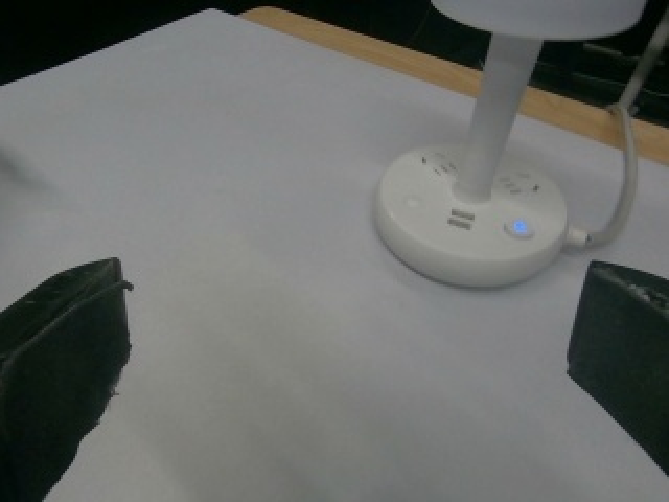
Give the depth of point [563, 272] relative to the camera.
Maybe 11.4 in.
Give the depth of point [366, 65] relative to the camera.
Maybe 19.0 in.
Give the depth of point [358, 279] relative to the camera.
Maybe 11.1 in.
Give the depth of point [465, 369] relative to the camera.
Maybe 9.5 in.
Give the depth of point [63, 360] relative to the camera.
Maybe 2.5 in.
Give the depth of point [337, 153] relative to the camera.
Maybe 14.6 in.
